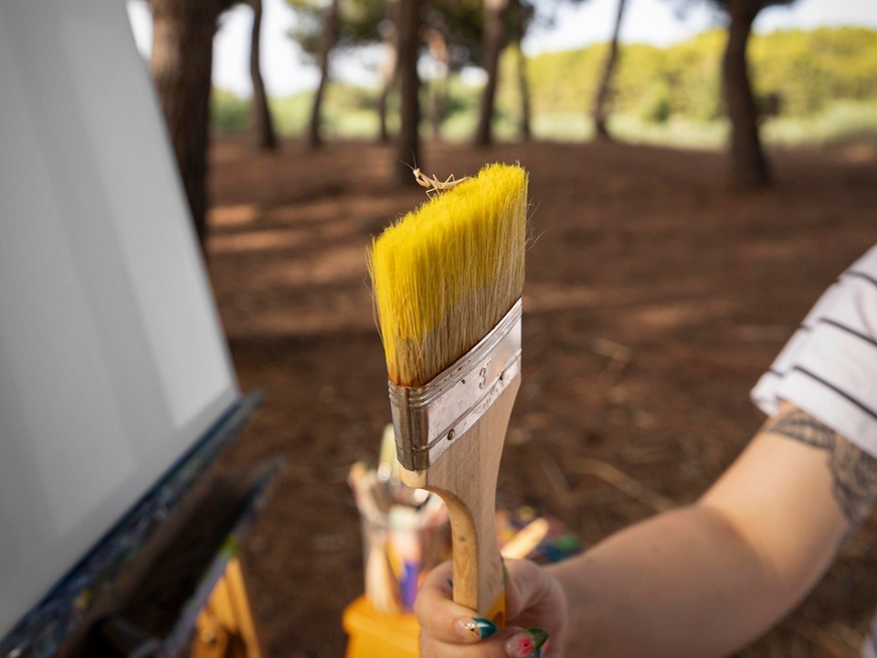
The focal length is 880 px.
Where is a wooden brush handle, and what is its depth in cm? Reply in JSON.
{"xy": [473, 505], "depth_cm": 37.1}
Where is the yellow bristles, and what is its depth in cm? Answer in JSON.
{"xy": [449, 272], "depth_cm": 34.2}
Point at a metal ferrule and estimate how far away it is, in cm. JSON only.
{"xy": [455, 396], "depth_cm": 34.2}
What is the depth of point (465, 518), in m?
0.37
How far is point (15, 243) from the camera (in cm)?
43.3
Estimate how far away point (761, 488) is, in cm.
55.6
